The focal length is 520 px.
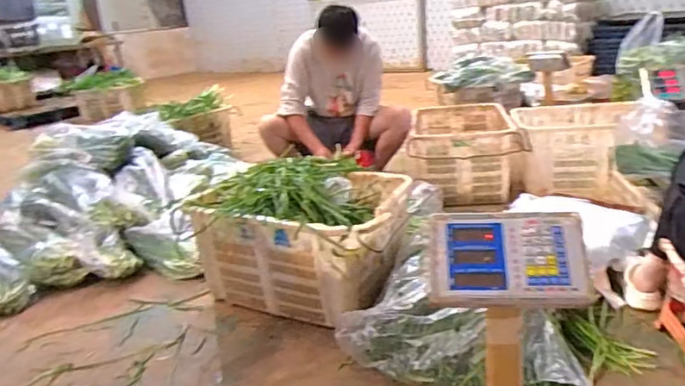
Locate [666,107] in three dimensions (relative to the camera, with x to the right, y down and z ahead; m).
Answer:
(1.032, -0.273, 1.623)

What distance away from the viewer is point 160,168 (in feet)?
7.595

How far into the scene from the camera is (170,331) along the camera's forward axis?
1600 millimetres

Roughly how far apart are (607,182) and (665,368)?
3.338 feet

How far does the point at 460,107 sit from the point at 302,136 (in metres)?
0.907

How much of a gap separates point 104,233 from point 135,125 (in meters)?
0.741

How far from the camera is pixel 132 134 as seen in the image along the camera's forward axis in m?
2.324

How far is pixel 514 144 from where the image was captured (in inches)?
82.72

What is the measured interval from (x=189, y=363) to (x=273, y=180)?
596mm

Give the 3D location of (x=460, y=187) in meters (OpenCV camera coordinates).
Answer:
(0.501, -0.025, 2.201)

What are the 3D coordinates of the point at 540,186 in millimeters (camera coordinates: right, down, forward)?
(838, -28, 2185)

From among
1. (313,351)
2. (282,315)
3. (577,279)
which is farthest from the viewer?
(282,315)

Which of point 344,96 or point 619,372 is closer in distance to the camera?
point 619,372

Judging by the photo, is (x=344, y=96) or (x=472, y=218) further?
(x=344, y=96)

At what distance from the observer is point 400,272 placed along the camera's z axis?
4.701ft

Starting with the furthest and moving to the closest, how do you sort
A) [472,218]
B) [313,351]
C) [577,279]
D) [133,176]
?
1. [133,176]
2. [313,351]
3. [472,218]
4. [577,279]

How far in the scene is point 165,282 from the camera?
185.8cm

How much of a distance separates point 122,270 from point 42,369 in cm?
48.0

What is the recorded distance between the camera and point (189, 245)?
73.99 inches

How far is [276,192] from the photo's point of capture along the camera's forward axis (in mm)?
1628

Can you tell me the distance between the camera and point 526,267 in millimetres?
781

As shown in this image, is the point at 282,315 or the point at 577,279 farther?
the point at 282,315

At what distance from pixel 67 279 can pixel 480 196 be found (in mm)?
1589
